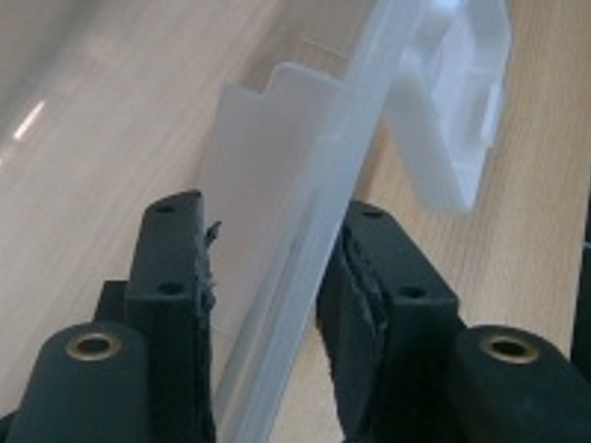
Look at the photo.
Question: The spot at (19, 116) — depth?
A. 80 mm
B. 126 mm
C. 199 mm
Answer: C

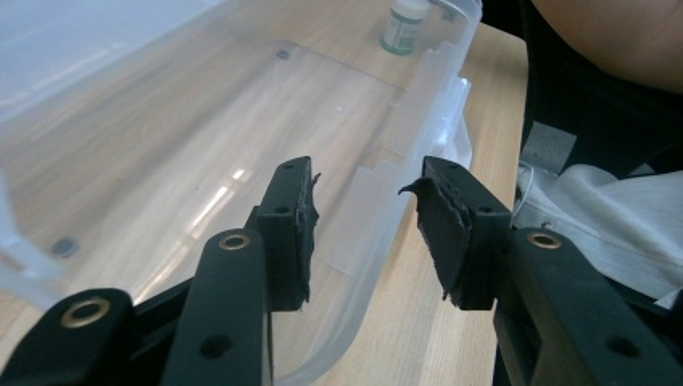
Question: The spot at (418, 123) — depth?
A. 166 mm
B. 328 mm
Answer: B

